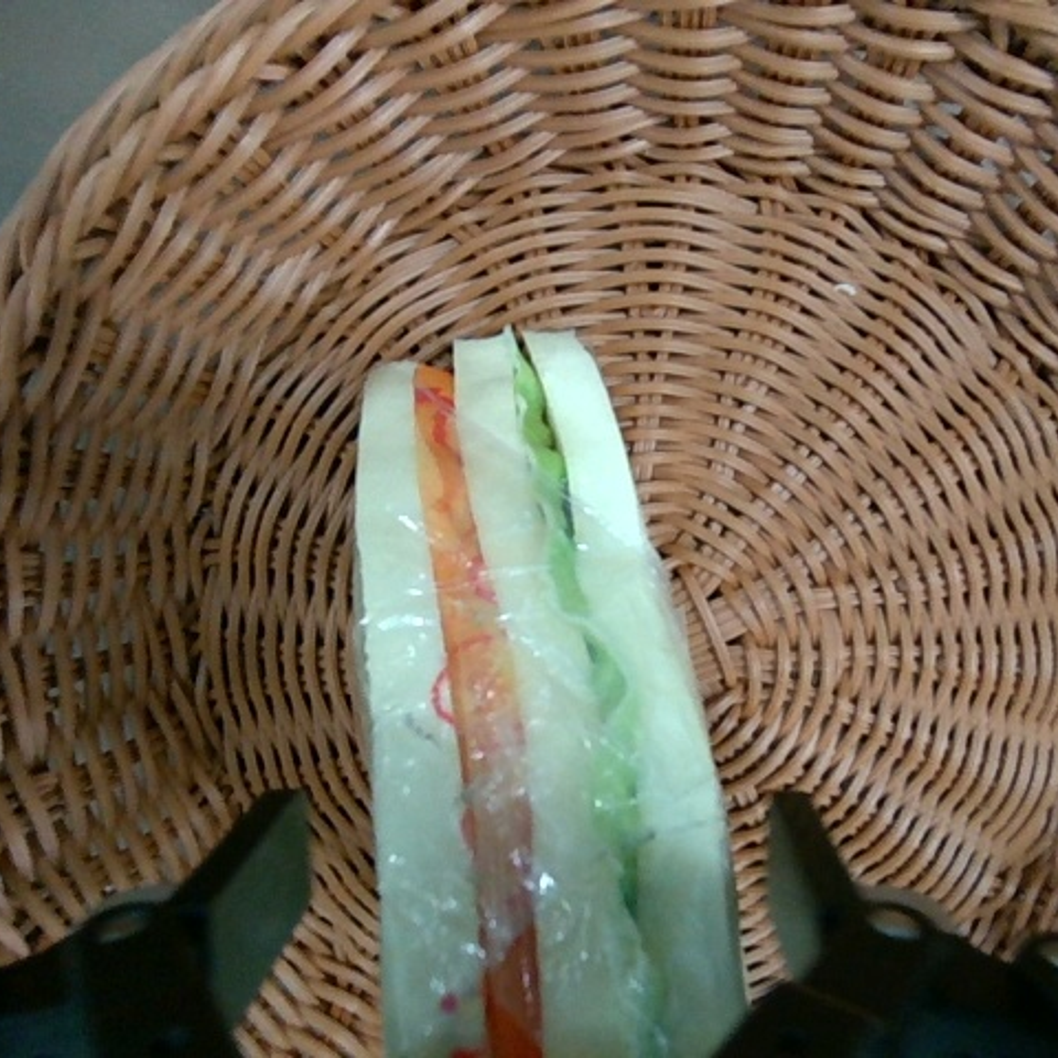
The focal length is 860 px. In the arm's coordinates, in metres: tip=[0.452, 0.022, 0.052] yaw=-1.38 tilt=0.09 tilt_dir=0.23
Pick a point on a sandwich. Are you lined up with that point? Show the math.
Sandwich: at (536, 774)
Spot straight below the gripper: (544, 814)
Offset right in the image ~ 0.002 m
Offset up in the image ~ 0.022 m
Image right, in the arm's axes = (cos(yaw), sin(yaw)) = (cos(-1.38), sin(-1.38)) = (0.190, -0.982)
Image up, in the arm's axes = (-sin(yaw), cos(yaw)) = (0.982, 0.190)
Move = offset right * image right + offset up * image up = 0.002 * (0.190, -0.982) + 0.022 * (0.982, 0.190) = (0.022, 0.002) m
New position = tip + move = (0.452, 0.022) + (0.022, 0.002) = (0.474, 0.024) m
Distance to move = sqrt(0.022**2 + 0.002**2) = 0.022 m
Lined up (within 0.02 m)? 0.022 >= 0.02, so no
